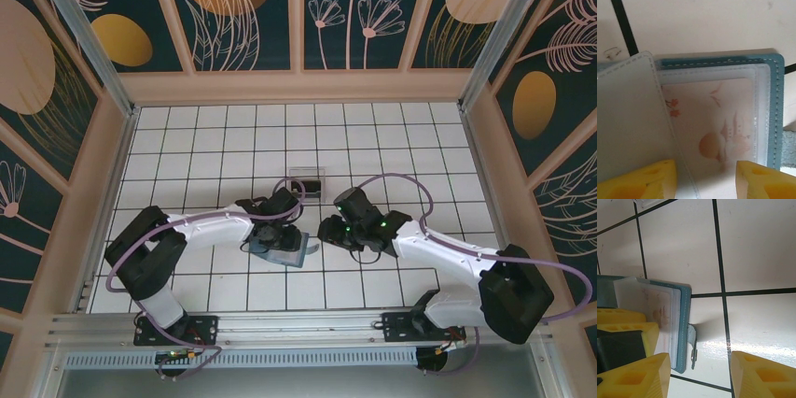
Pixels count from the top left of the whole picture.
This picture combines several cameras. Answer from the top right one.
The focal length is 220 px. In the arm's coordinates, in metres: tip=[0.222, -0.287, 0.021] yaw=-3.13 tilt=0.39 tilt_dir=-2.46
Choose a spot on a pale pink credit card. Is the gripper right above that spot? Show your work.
Pale pink credit card: pixel (714, 122)
Going straight down, the gripper lands at: (701, 163)
Gap right in the picture ~ 0.006 m
Gap up in the picture ~ 0.019 m
Picture right, in the arm's axes = (cos(yaw), sin(yaw)) = (cos(-3.13), sin(-3.13)) = (-1.000, -0.012)
Picture up, in the arm's axes = (-sin(yaw), cos(yaw)) = (0.012, -1.000)
Move = gap right * picture right + gap up * picture up = 0.006 * (-1.000, -0.012) + 0.019 * (0.012, -1.000) = (-0.006, -0.019) m
New position = tip + move = (0.222, -0.287) + (-0.006, -0.019) = (0.216, -0.306) m
Distance to move = sqrt((-0.006)**2 + (-0.019)**2) = 0.01992 m
Lined up (within 0.02 m)? 0.01992 < 0.02, so yes
